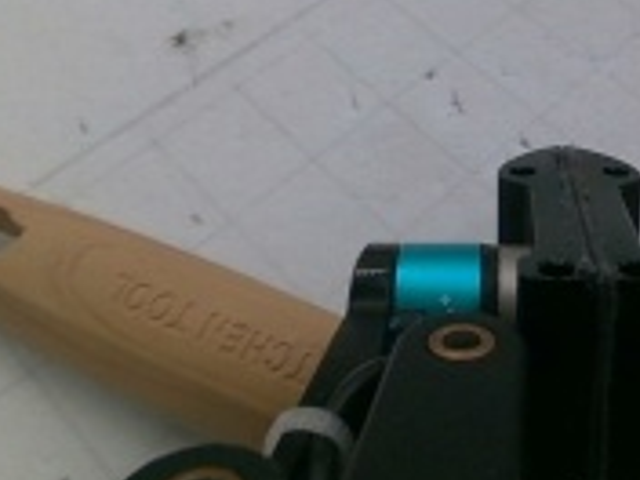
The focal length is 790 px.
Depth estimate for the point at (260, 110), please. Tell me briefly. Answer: 6.4 inches from the camera.
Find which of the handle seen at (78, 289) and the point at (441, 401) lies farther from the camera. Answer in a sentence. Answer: The handle seen at (78, 289) lies farther out.
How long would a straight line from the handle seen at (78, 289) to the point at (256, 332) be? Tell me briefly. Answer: Roughly 1.1 inches in a straight line.
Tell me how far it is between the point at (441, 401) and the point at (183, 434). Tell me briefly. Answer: roughly 3.1 inches
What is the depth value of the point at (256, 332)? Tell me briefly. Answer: Around 4.7 inches.
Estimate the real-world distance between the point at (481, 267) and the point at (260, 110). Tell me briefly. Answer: About 3.6 inches.
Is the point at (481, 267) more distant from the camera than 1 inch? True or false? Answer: True.
